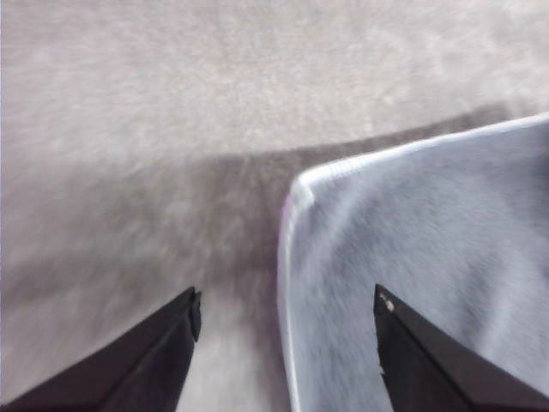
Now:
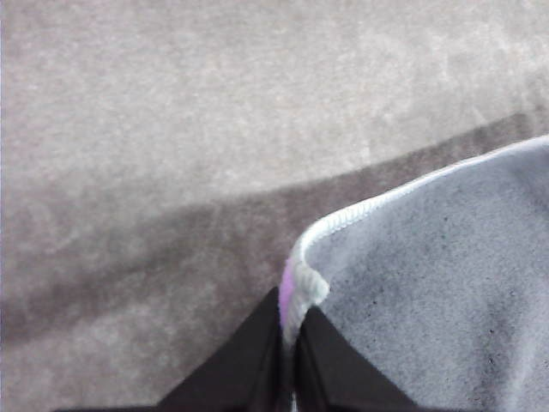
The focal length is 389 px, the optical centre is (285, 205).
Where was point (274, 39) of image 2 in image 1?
[296, 28]
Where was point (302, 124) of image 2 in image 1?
[317, 99]
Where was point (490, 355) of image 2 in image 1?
[469, 308]
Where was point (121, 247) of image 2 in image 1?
[172, 181]
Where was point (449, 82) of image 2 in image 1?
[440, 75]
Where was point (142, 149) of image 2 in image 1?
[191, 106]
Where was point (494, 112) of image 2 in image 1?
[480, 104]
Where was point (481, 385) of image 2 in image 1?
[460, 332]
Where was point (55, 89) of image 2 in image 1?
[127, 52]
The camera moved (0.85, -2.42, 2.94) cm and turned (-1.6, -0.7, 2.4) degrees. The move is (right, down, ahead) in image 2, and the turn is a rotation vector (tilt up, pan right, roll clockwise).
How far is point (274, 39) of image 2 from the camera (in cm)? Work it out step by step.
Same point in image 1: (296, 28)
Lens distortion: small
With the camera's turn undone = (296, 28) rotated by (1.6, 0.7, -2.4) degrees = (293, 14)
Disparity in y = 14 - 39 = -25 px
Pixels from centre = 14 - 205 = -191 px
Depth = (focal length * move down - pixels from centre * move ahead) / disparity = (389 * (-2.42) - (-191) * 2.94) / (-25) = (-941.38 - (-561.54)) / (-25) = -379.84 / (-25) = 15.2 cm
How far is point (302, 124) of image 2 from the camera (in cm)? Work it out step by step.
Same point in image 1: (317, 99)
Lens distortion: small
With the camera's turn undone = (317, 99) rotated by (1.6, 0.7, -2.4) degrees = (317, 86)
Disparity in y = 86 - 124 = -38 px
Pixels from centre = 86 - 205 = -119 px
Depth = (focal length * move down - pixels from centre * move ahead) / disparity = (389 * (-2.42) - (-119) * 2.94) / (-38) = (-941.38 - (-349.86)) / (-38) = -591.52 / (-38) = 15.6 cm
